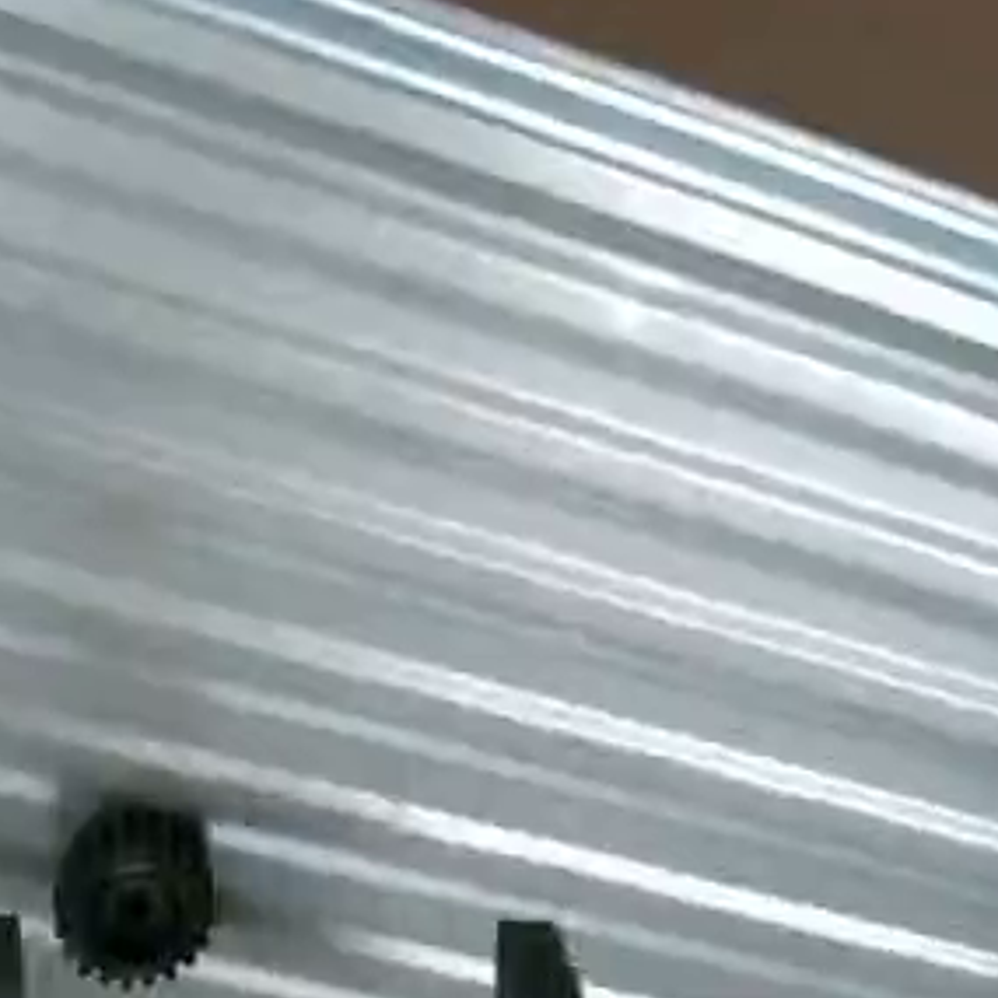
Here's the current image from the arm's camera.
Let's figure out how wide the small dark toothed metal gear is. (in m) About 0.022 m.
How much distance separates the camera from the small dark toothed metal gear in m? The camera is 0.176 m from the small dark toothed metal gear.
